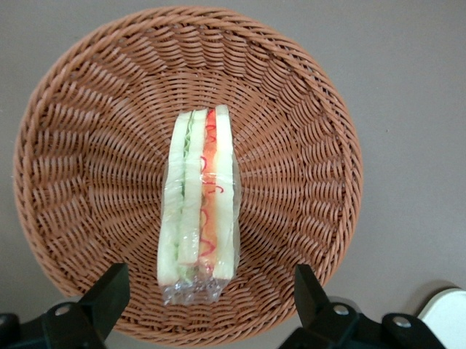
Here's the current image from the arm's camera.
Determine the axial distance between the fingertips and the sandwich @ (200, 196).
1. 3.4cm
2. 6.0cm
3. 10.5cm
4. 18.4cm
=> 1.
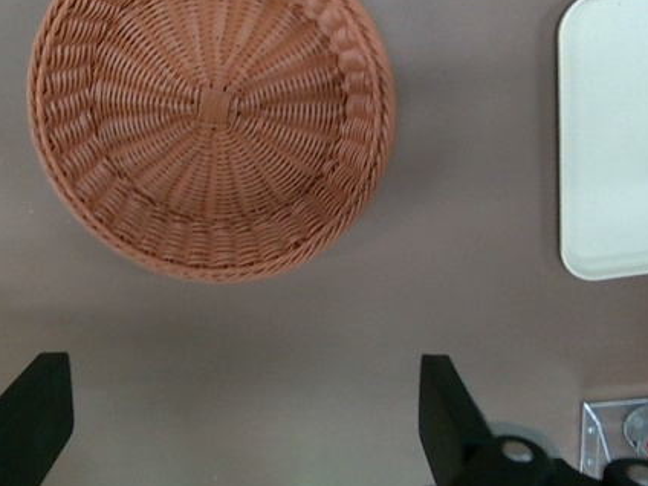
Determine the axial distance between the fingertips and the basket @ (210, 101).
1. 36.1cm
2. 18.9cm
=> 1.
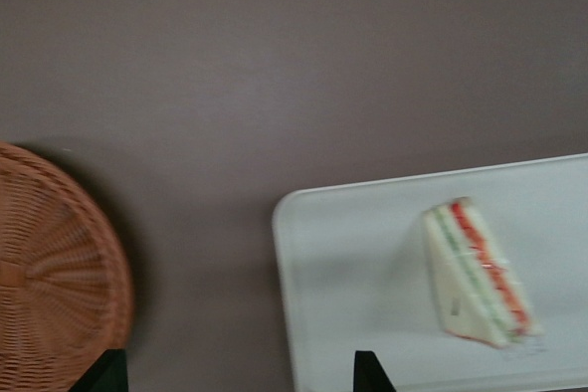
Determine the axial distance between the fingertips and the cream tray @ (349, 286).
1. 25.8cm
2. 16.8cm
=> 1.
